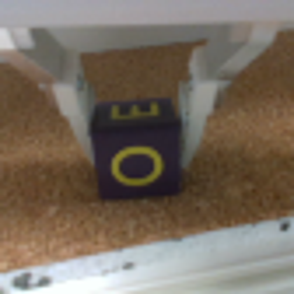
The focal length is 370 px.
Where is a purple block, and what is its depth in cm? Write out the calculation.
Pixel: (134, 145)
Opposite edges: (134, 104), (140, 195)
Span in pixels = sqrt((140 - 134)^2 + (195 - 104)^2) = 91 px
Actual span: about 4.1 cm
Distance from the camera = focal length * actual span / span in pixels = 370 * 4.1 / 91 = 16.7 cm
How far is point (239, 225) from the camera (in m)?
0.143
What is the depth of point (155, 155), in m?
0.158
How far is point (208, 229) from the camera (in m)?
0.142
